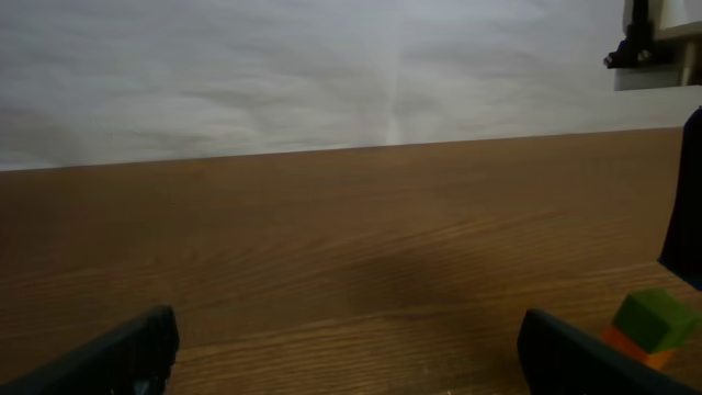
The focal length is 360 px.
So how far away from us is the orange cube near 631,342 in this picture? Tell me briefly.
Approximately 225mm.
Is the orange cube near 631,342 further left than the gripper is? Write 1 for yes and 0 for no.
0
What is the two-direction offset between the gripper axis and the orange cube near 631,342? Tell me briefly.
Shift 177mm right and 108mm down.
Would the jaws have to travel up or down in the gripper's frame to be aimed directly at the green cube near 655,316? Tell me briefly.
Move the gripper down.
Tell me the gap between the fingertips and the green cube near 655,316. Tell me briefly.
About 221mm straight-line.
